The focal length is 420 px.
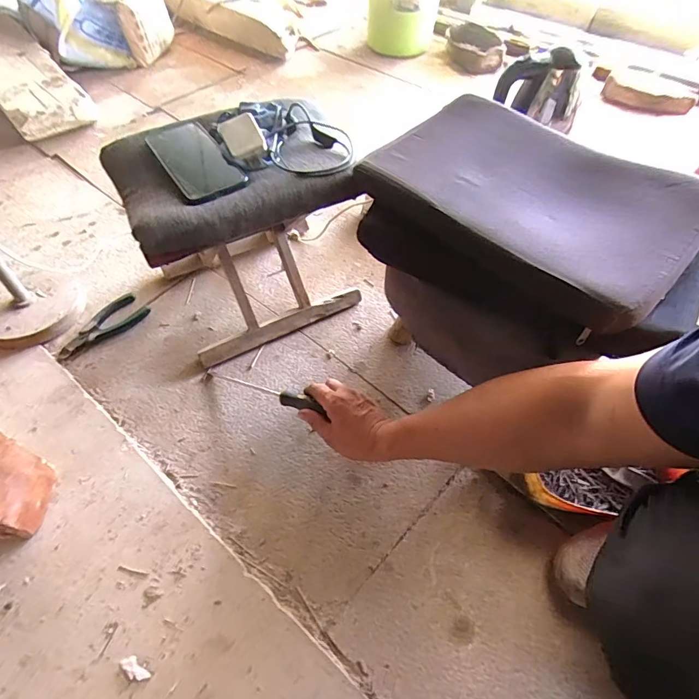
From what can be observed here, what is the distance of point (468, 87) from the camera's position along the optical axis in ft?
4.133

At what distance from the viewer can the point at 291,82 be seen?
1.244 metres

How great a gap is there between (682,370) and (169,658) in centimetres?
55.5

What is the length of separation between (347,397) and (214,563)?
262 mm

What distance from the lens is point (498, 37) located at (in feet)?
3.942

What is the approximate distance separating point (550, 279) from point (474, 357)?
14.3 cm

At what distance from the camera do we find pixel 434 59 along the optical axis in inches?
50.71

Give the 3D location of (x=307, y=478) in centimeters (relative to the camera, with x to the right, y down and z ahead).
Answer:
(-5.8, 18.0, 58.3)

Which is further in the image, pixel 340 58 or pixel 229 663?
pixel 340 58

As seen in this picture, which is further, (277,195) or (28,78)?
(28,78)

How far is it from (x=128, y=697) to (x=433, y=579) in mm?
355

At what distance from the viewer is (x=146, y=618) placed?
0.478 m

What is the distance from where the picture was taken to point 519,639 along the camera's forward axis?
48.2 cm

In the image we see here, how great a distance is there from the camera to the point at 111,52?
47.07 inches

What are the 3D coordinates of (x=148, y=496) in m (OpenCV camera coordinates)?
(-0.268, 0.196, 0.559)

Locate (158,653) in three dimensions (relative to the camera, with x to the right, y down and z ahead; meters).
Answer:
(-0.211, 0.335, 0.460)

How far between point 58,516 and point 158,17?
4.522 ft

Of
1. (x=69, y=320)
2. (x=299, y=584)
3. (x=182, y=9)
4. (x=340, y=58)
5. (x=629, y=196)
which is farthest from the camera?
(x=182, y=9)

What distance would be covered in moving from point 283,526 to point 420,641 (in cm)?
20.8

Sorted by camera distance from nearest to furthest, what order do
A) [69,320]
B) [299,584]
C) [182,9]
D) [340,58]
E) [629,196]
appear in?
[629,196] < [299,584] < [69,320] < [340,58] < [182,9]

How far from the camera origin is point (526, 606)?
501mm

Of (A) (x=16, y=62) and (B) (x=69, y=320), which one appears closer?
(B) (x=69, y=320)

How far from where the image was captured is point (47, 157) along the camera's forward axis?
40.03 inches
